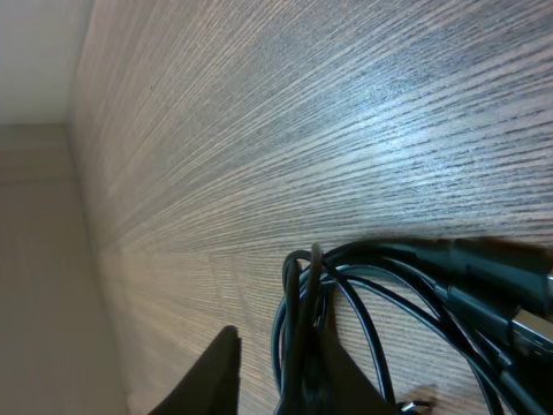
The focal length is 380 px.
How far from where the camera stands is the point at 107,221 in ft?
1.91

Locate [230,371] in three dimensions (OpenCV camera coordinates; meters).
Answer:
(-0.010, 0.035, 0.080)

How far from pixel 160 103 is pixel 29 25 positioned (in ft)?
0.93

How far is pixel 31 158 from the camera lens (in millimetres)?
747

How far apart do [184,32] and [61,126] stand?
0.68 m

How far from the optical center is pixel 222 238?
0.817ft

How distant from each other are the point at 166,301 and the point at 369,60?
336mm

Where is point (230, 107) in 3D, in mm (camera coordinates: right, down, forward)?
(-25, -56, 209)

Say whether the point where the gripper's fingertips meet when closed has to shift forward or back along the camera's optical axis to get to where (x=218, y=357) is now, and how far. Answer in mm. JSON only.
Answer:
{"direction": "back", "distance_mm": 21}

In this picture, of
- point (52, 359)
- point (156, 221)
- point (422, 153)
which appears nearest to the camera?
point (422, 153)

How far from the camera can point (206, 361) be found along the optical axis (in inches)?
2.84

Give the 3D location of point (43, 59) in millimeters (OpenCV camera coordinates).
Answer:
(-330, -209, 524)

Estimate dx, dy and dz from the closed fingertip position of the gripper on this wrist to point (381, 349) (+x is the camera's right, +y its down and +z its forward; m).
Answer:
(0.039, 0.018, 0.043)

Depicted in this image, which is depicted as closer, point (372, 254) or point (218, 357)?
point (218, 357)

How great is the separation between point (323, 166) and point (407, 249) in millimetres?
51

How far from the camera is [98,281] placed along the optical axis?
2.546 ft

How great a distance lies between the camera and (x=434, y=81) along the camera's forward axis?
0.362ft

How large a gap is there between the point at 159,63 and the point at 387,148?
0.723ft

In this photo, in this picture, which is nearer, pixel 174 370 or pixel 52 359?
pixel 174 370

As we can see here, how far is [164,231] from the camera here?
35.1cm

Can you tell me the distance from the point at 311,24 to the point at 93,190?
58.1 centimetres

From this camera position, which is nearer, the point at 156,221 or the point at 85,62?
the point at 156,221

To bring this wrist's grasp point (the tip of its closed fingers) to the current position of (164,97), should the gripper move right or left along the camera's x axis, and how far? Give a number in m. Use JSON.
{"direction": "left", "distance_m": 0.087}

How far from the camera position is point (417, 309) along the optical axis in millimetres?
123

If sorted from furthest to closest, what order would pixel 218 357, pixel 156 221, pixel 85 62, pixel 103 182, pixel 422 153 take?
pixel 103 182
pixel 85 62
pixel 156 221
pixel 422 153
pixel 218 357

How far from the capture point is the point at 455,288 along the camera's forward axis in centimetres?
10.6

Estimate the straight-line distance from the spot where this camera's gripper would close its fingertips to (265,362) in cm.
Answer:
15.1
